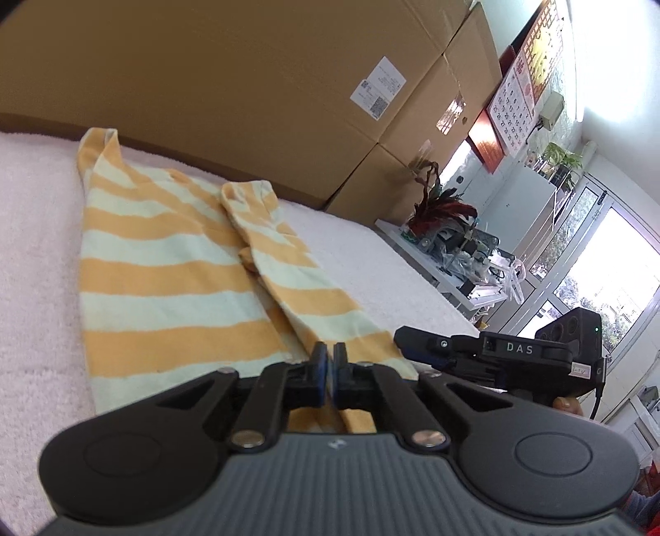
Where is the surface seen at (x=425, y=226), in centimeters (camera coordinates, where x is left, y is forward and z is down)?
(-19.5, 67.9, -10.9)

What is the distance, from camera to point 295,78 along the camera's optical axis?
1.108ft

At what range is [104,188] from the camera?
18.0 centimetres

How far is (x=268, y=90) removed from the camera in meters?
0.332

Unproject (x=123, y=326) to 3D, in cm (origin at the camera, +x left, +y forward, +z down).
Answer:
(10.5, 12.1, 2.5)

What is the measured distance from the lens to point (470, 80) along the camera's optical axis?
537mm

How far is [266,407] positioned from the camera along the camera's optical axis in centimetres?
7.1

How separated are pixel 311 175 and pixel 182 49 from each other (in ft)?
0.959

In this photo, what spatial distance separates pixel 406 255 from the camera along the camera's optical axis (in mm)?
654

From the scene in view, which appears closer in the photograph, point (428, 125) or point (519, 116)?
point (428, 125)

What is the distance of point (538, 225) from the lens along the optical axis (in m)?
1.160

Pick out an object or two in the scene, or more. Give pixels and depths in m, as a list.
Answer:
- orange-and-white striped garment (173, 264): 0.177 m

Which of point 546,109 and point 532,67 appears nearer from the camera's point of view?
point 532,67

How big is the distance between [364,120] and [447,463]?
1.615 feet

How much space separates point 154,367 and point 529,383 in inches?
10.10

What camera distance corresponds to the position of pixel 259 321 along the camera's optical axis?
0.189 metres

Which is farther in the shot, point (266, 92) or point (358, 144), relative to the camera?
point (358, 144)

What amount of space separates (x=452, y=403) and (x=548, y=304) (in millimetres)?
2363
